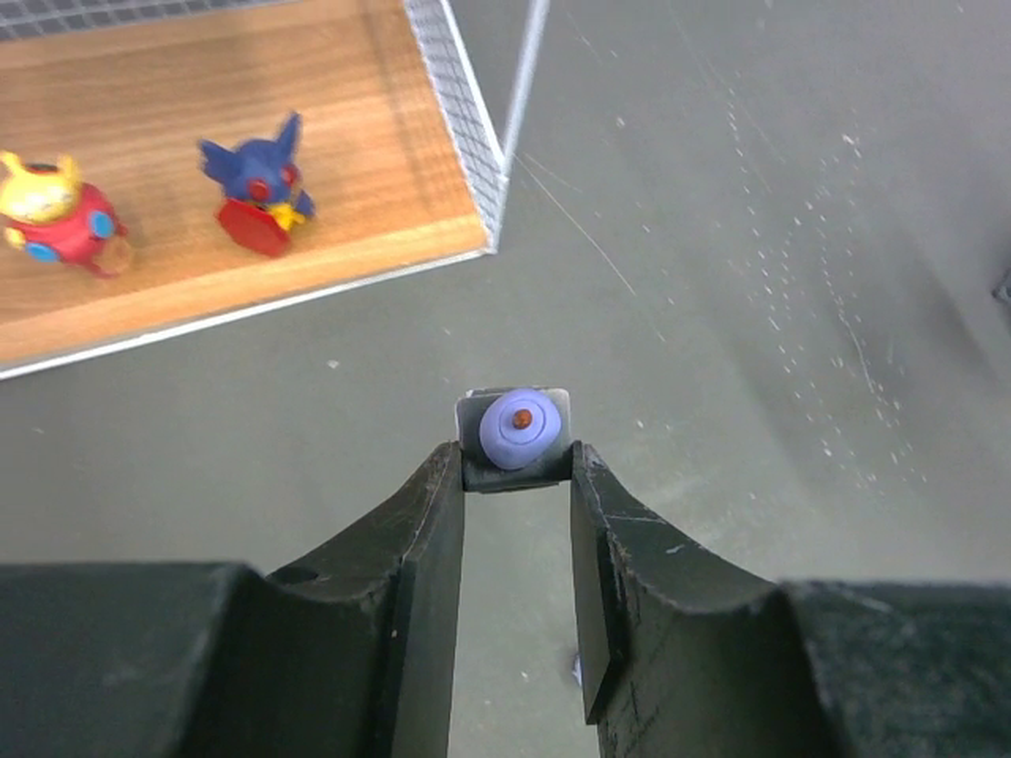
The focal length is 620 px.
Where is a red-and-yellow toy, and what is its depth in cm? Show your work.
Location: (60, 220)
Edge pixels: (62, 261), (70, 158)
Apparent size = sqrt((70 - 62)**2 + (261 - 158)**2) = 103 px
Real size ~ 4.4 cm
Distance from the camera = focal length * real size / apparent size = 620 * 4.4 / 103 = 26.5 cm
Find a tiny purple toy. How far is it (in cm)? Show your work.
Location: (522, 425)
Edge pixels: (488, 458), (548, 398)
Apparent size = sqrt((548 - 488)**2 + (458 - 398)**2) = 85 px
Real size ~ 1.8 cm
Distance from the camera = focal length * real size / apparent size = 620 * 1.8 / 85 = 13.1 cm
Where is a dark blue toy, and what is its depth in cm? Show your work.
Location: (258, 174)
Edge pixels: (250, 139), (283, 251)
Apparent size = sqrt((283 - 250)**2 + (251 - 139)**2) = 117 px
Real size ~ 5.6 cm
Distance from the camera = focal length * real size / apparent size = 620 * 5.6 / 117 = 29.7 cm
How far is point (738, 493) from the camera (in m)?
0.337
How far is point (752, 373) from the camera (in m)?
0.359
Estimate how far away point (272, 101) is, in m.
0.355
